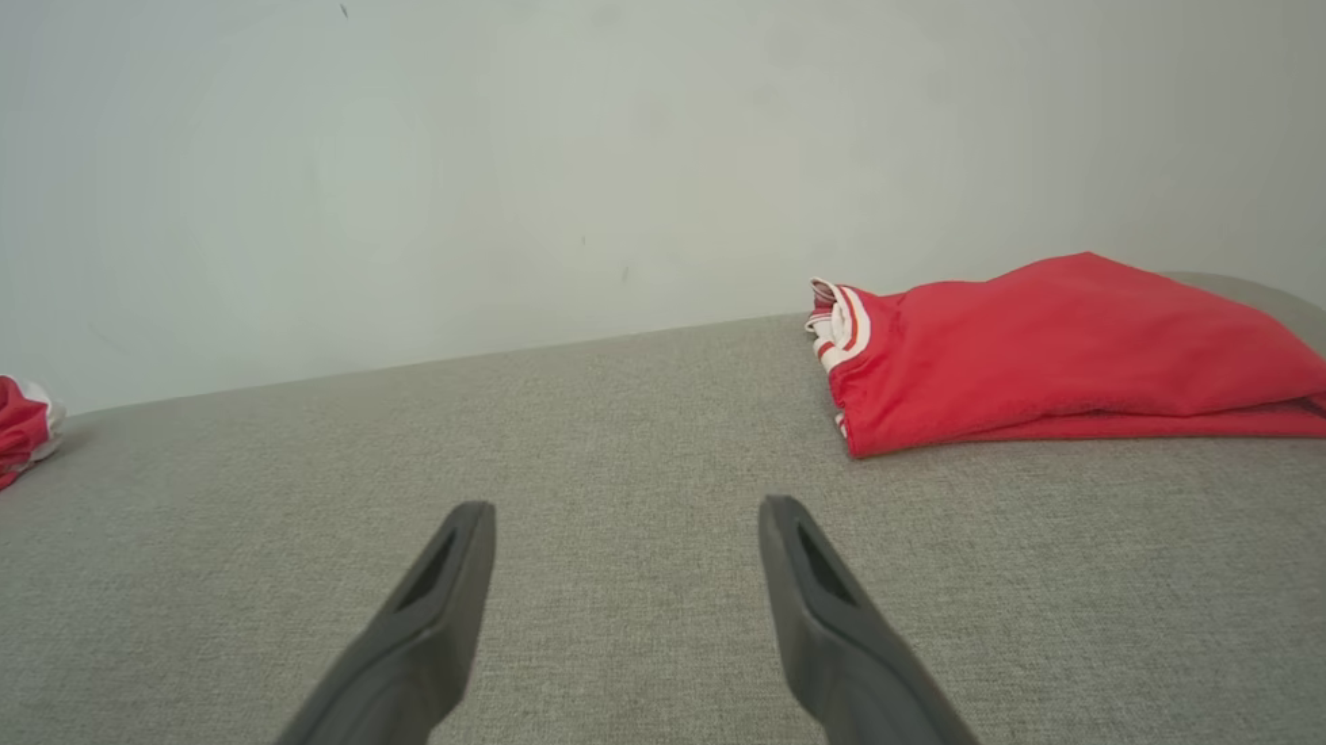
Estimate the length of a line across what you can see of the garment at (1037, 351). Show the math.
Actual span ≈ 20.0 cm
Endpoints: (820, 361), (1300, 341)
Span in the image = √((1300 - 820)² + (361 - 341)²) = 480 px
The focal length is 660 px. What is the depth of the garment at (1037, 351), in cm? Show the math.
Depth = focal length · actual span / span in the image = 660 · 20.0 / 480 = 27.5 cm
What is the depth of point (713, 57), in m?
0.500
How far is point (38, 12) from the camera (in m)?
0.519
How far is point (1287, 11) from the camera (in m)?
0.443
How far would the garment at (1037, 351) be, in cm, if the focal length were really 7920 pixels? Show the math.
Depth = focal length · actual span / span in the image = 7920 · 20.0 / 480 = 330.0 cm
